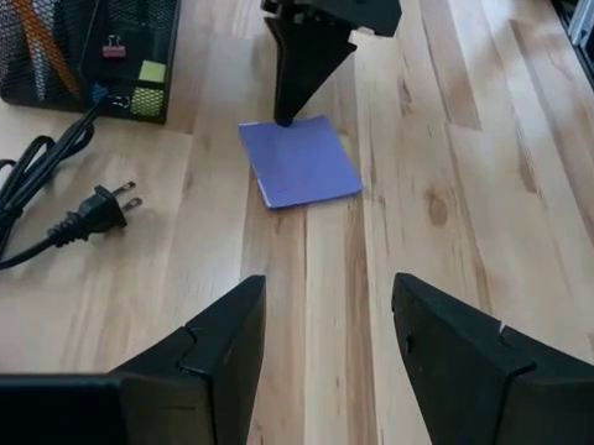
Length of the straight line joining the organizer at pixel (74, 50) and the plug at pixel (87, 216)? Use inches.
4.3 inches
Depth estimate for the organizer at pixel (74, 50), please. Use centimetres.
25.0 centimetres
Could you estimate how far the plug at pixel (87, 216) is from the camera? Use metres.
0.224 metres
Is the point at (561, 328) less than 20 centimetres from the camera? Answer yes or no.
no
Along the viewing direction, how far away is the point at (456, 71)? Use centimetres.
42.5 centimetres
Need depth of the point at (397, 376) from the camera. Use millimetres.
244 millimetres
